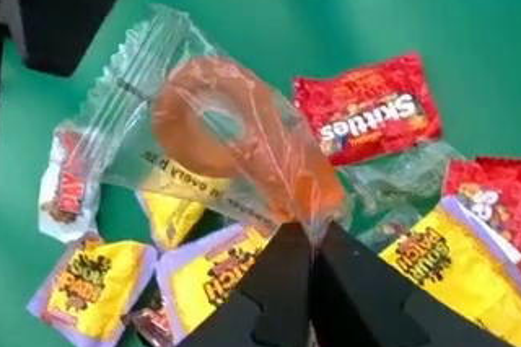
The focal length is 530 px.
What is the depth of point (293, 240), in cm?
9.6
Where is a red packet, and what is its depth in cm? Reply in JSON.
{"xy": [370, 109], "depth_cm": 32.2}
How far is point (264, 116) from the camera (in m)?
0.112
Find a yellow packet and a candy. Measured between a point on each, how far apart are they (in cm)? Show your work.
Yellow packet: at (83, 298), depth ≈ 32.2 cm
Candy: at (445, 254), depth ≈ 23.0 cm
Difference in the image plane ≈ 19.2 cm
Depth difference = 32.2 − 23.0 = 9.2 cm
Distance = √(difference in the image plane² + depth difference²) = √(19.2² + 9.2²) = 21.3 cm
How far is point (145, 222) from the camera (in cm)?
36.0
